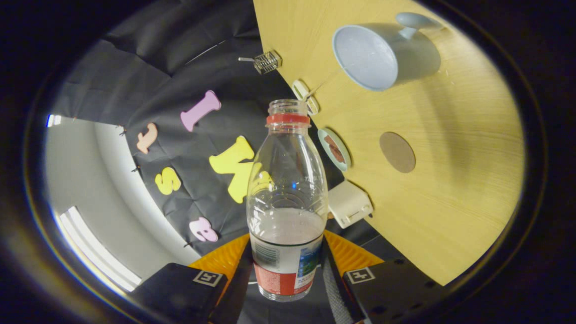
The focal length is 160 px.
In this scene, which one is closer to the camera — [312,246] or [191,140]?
[312,246]

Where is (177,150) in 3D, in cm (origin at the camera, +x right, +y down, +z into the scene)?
(-74.5, -9.6, 93.3)

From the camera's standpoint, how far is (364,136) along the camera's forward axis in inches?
16.70

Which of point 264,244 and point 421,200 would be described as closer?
point 264,244

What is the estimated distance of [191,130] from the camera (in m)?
0.89

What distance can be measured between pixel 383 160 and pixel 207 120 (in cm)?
91.5

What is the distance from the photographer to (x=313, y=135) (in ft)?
2.69

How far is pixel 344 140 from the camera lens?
1.848 feet

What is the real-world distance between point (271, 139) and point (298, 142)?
0.056 feet

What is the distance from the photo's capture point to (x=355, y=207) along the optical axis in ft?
1.80

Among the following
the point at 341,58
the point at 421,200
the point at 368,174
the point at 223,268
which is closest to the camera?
the point at 223,268

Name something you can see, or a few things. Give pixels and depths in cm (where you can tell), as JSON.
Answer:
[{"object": "wooden table", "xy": [460, 205]}, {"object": "clear plastic bottle", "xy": [287, 195]}, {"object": "white box", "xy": [350, 203], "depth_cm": 55.2}, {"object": "round brown coaster", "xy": [397, 151], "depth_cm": 32.2}, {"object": "pale blue cup", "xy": [372, 55], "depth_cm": 13.9}]

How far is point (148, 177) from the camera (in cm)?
101.8

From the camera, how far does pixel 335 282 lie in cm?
6.4

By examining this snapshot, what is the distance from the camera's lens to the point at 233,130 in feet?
2.85

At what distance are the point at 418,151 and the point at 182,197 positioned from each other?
1.33 metres

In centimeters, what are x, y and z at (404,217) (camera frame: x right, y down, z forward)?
(37.8, 20.0, 40.5)

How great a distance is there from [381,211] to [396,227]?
0.350 feet
